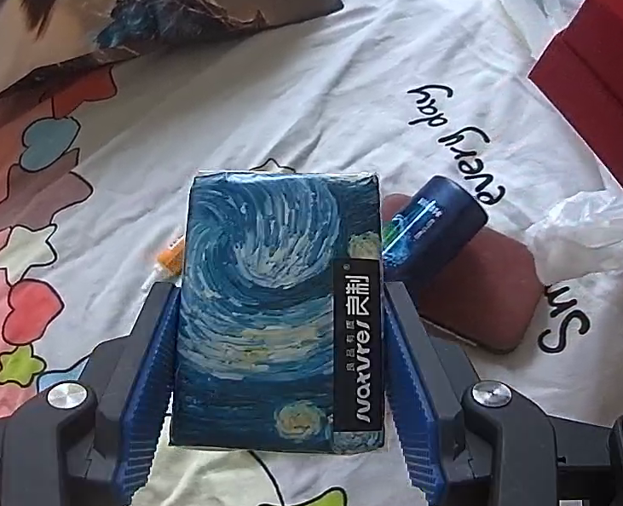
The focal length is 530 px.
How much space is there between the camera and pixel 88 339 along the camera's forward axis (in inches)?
11.46

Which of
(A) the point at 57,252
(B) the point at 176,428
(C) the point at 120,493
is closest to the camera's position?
(C) the point at 120,493

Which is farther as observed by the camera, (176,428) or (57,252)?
(57,252)

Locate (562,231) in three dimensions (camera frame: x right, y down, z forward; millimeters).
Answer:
(100, -5, 194)

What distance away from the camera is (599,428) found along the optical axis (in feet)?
0.256

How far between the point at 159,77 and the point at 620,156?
0.380m

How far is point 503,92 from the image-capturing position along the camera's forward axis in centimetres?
35.2

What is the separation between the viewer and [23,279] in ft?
1.040

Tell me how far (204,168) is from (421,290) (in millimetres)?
177

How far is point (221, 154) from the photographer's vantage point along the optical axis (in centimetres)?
35.0

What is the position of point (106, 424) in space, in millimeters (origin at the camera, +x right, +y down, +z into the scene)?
(-32, 28, 76)

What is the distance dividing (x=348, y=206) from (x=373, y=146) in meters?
0.232

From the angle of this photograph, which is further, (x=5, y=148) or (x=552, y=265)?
(x=5, y=148)

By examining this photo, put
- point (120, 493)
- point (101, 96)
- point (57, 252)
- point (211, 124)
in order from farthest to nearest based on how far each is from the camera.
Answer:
1. point (101, 96)
2. point (211, 124)
3. point (57, 252)
4. point (120, 493)

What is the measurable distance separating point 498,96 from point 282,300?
0.304 m

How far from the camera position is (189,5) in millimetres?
370

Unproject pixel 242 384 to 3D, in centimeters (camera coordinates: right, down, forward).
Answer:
(-1.4, 2.7, 10.5)

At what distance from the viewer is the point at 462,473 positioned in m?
0.073

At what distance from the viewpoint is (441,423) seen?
79 mm

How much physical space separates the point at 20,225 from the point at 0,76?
129 mm

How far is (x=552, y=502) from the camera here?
0.061m

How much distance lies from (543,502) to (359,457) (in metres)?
0.192

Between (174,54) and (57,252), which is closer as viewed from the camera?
(57,252)
